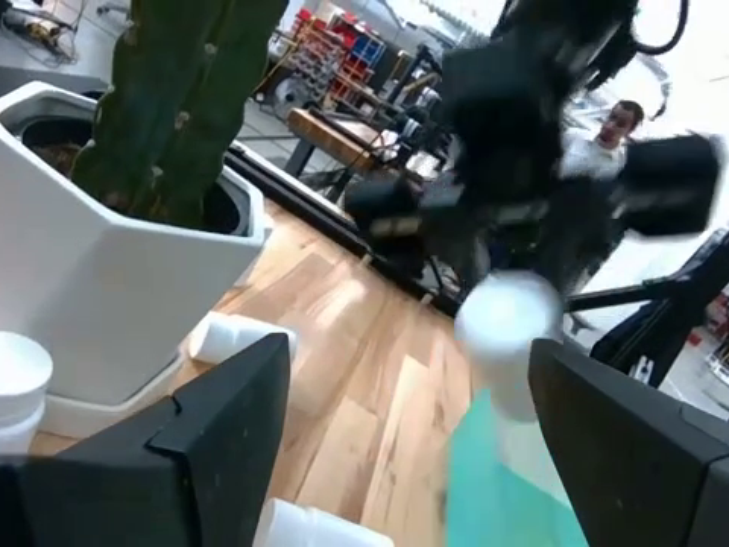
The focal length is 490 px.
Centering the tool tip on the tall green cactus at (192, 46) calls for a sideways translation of 9 cm to the left.
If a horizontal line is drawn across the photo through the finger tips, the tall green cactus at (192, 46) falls above it.
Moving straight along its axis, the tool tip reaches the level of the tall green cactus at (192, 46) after 13 cm.
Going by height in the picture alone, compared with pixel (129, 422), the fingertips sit higher.
